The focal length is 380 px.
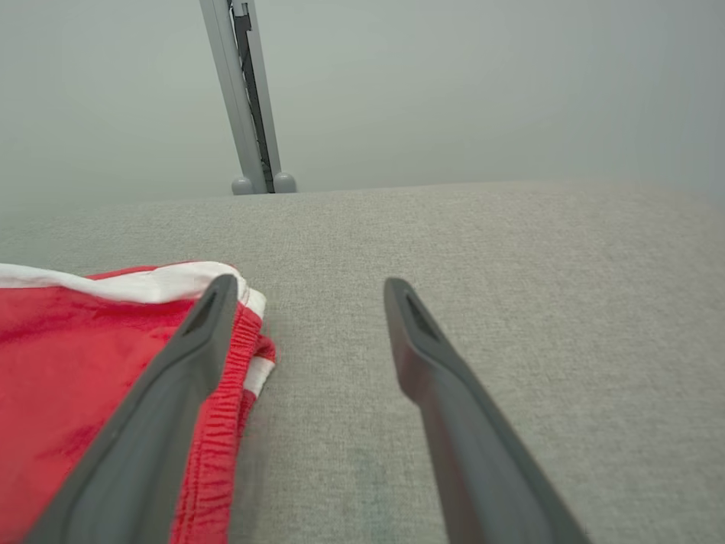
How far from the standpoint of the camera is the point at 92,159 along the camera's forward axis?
1.961 feet

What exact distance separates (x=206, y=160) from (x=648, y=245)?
602mm

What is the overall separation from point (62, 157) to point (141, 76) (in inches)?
8.99

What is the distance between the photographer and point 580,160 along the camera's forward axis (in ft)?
2.137

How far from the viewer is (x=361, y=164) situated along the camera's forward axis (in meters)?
0.646

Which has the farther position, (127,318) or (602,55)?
(602,55)

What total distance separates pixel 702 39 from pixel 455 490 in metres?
0.749

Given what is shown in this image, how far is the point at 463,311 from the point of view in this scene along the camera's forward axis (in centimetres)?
23.2

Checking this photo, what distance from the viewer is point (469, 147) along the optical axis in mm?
634

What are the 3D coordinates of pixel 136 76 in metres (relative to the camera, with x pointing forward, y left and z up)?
(0.522, 0.345, 0.302)

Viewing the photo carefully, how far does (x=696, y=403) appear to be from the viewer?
0.190 metres

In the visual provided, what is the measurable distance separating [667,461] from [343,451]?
13.8 cm

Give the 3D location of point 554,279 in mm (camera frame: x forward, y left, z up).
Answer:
(256, -122, -4)

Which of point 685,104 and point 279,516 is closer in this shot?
point 279,516

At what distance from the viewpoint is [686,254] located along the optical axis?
0.913ft

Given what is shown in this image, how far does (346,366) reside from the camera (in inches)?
7.91

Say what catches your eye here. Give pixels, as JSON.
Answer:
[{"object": "elastic waistband", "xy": [225, 424]}]

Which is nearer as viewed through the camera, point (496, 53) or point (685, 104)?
point (496, 53)
